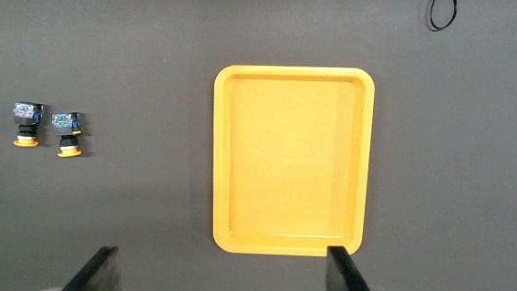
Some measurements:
Quick one: is the yellow tray under 13 centimeters wide? No
